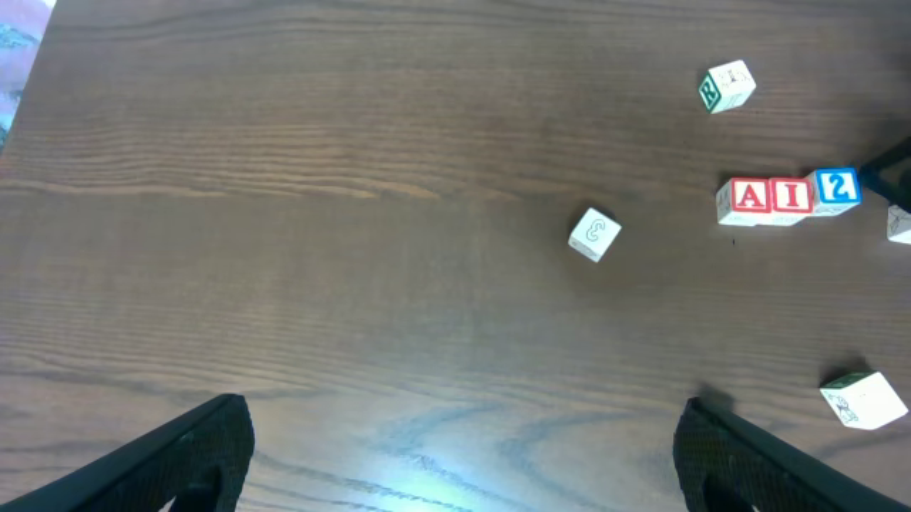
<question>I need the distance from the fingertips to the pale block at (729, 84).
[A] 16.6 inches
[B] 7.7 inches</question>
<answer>[A] 16.6 inches</answer>
